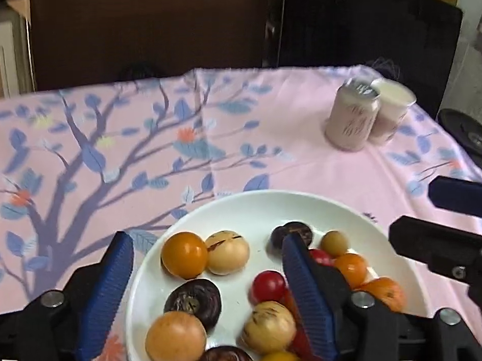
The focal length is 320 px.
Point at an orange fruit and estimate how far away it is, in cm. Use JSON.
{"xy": [184, 256], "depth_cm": 23.7}
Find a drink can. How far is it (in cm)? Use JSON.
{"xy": [357, 102], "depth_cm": 37.6}
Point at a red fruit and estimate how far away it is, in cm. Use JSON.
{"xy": [269, 286], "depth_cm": 23.3}
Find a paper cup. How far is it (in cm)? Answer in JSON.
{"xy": [396, 97], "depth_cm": 39.3}
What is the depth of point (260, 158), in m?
0.397
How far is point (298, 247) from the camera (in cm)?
10.9
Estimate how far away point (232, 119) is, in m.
0.454
